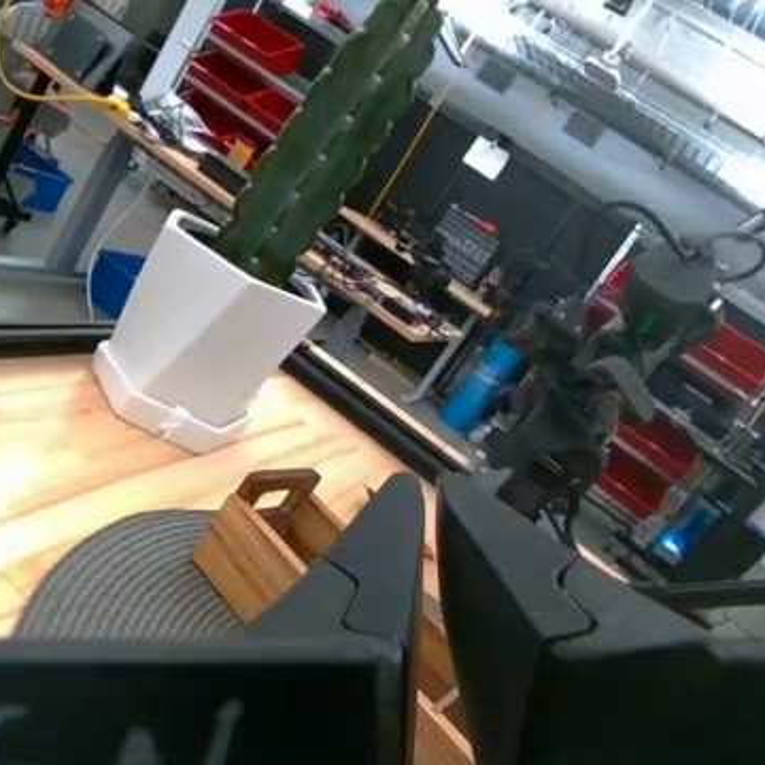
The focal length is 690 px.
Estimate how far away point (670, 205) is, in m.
4.53
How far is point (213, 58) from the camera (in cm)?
499.7
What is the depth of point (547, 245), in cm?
469.1
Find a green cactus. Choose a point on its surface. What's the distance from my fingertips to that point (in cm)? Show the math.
Where the fingertips would meet: pixel (432, 509), depth ≈ 11.0 cm
Green cactus: pixel (290, 200), depth ≈ 48.1 cm
Forward = object depth - fingertip depth = 48.1 - 11.0 = 37.1 cm
Right of the fingertips ≈ -6.5 cm
Down from the fingertips ≈ -15.1 cm
Straight-line distance = √(forward² + right² + down²) = √(37.1² + (-6.5)² + (-15.1)²) = 40.6 cm
